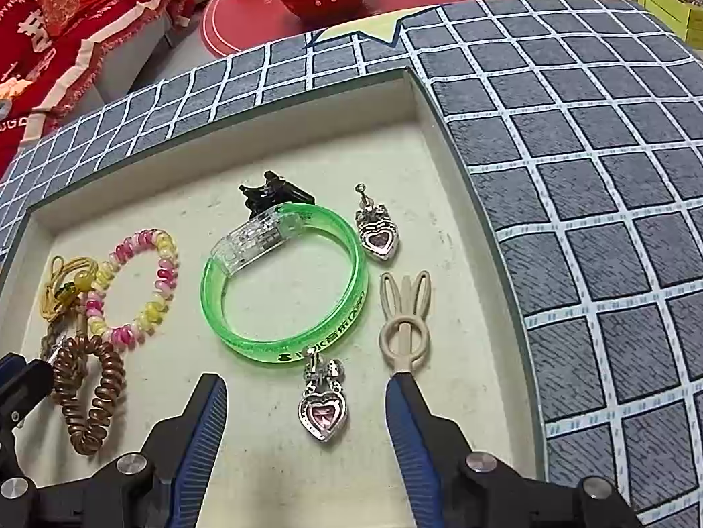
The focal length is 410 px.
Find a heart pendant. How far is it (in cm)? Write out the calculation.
Location: (322, 407)
Opposite edges: (323, 356), (323, 443)
Size in the image = 443 - 356 = 87 px
Actual size: about 3.4 cm
Distance = focal length * actual size / size in the image = 410 * 3.4 / 87 = 16.0 cm
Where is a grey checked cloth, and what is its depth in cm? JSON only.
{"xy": [649, 225], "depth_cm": 14.3}
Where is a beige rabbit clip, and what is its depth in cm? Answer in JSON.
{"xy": [405, 323], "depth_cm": 15.8}
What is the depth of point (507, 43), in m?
0.24
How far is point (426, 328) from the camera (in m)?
0.15
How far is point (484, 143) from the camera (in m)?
0.20
